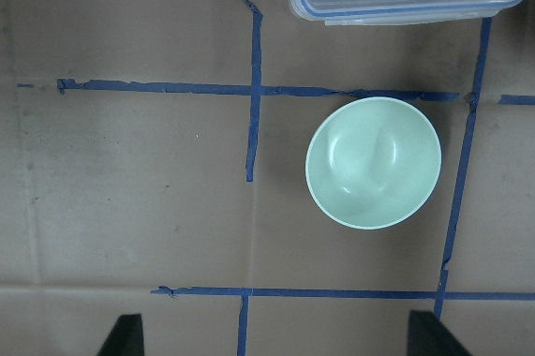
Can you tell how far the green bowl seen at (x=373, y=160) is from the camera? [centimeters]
~47.9cm
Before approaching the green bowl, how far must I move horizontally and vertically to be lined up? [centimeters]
Right: 13.3cm and up: 3.4cm
